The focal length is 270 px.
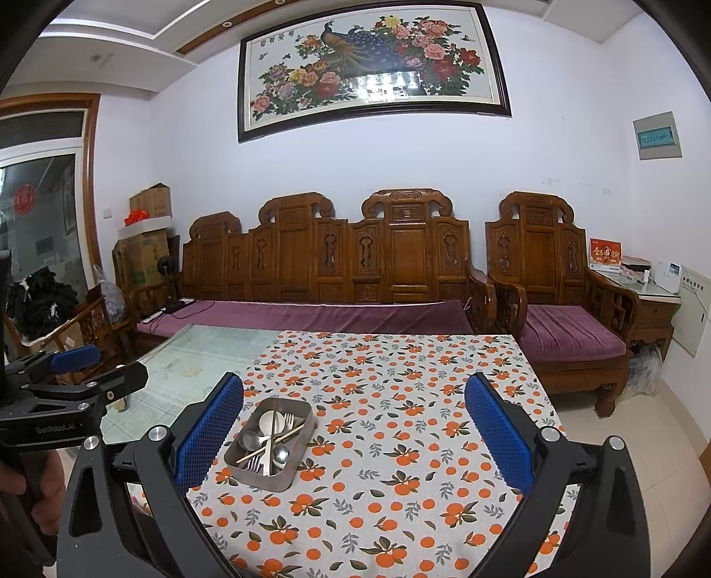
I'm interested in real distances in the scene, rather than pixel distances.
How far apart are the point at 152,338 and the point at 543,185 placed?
257.4 centimetres

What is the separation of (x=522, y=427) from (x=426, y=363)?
28.01 inches

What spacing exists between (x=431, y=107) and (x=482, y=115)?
1.031ft

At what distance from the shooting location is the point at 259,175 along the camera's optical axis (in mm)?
1659

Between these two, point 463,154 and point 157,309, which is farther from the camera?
point 157,309

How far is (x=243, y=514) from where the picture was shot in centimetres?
32.6

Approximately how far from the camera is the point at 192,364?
808 mm

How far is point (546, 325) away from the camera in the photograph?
1.037 meters

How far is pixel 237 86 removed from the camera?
4.767 ft

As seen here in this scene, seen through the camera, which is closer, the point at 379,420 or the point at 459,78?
the point at 379,420

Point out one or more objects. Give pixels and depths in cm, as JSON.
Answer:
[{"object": "tray", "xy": [284, 480], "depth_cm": 38.2}]

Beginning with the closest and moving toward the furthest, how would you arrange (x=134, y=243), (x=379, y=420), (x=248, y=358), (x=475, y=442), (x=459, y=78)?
(x=475, y=442)
(x=379, y=420)
(x=248, y=358)
(x=459, y=78)
(x=134, y=243)

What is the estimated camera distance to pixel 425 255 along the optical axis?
58.77 inches

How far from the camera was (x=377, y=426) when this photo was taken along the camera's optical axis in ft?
1.771

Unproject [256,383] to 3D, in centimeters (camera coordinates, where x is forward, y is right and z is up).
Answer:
(70.7, -27.1, -23.4)

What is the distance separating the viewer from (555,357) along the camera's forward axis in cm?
84.3

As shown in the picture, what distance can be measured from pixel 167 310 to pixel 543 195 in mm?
2580

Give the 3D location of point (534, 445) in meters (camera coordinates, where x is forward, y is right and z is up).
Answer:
(0.063, 0.057, -0.046)
